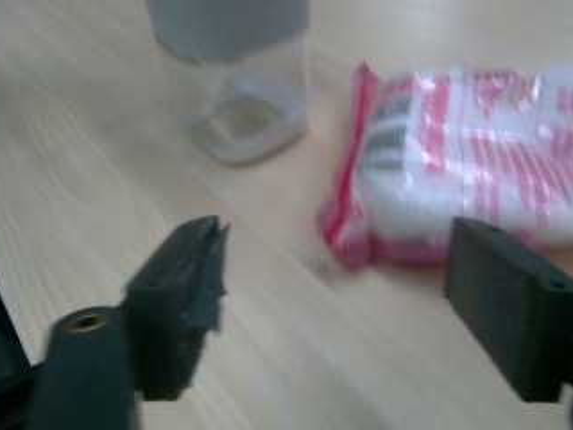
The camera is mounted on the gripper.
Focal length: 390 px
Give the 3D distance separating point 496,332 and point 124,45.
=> 14.7 inches
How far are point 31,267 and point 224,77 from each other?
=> 5.2 inches
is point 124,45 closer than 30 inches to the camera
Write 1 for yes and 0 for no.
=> 1
